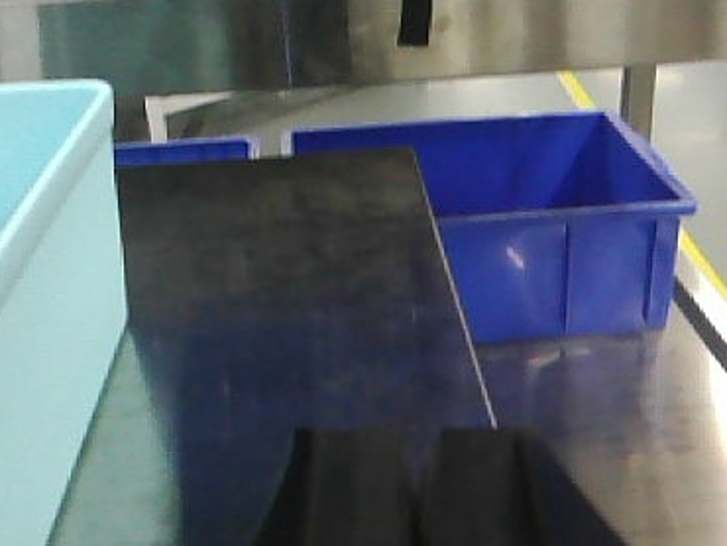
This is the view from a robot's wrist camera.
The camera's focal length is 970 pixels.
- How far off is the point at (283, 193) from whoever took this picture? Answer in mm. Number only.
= 545
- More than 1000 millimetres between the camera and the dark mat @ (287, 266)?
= No
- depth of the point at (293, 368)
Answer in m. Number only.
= 0.391
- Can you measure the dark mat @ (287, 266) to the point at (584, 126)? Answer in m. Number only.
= 0.961
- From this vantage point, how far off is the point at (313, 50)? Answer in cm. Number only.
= 55.3
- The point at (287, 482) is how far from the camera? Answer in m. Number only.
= 0.104
